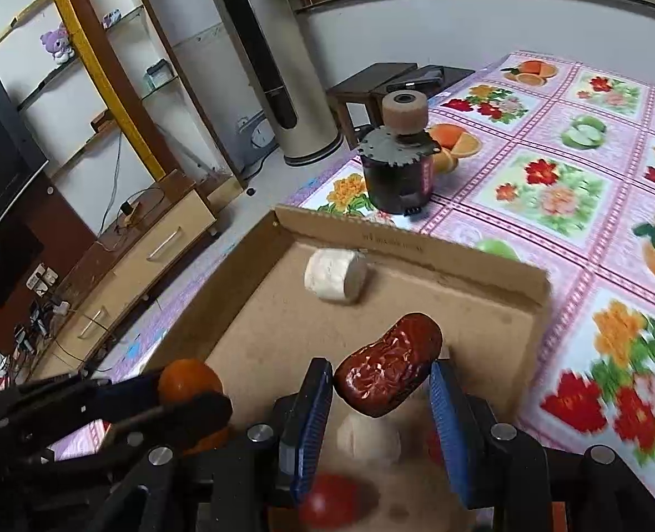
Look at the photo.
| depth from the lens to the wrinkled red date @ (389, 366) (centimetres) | 11 |
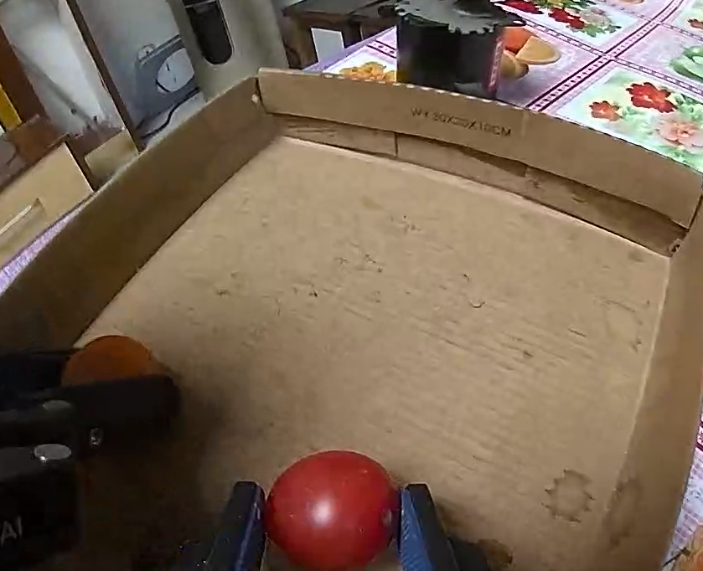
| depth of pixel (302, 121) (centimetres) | 24 |
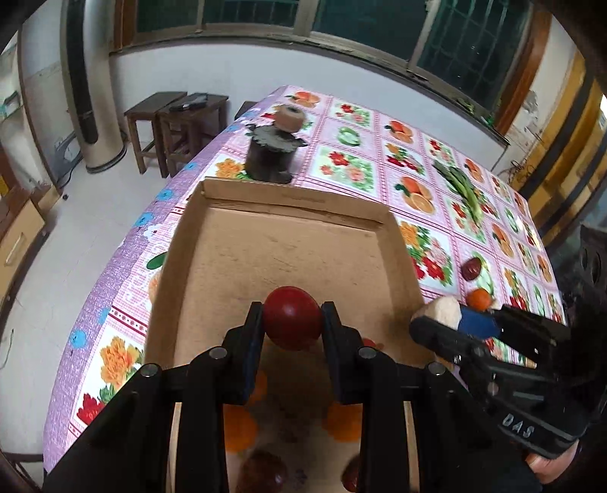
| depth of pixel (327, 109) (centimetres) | 47 |
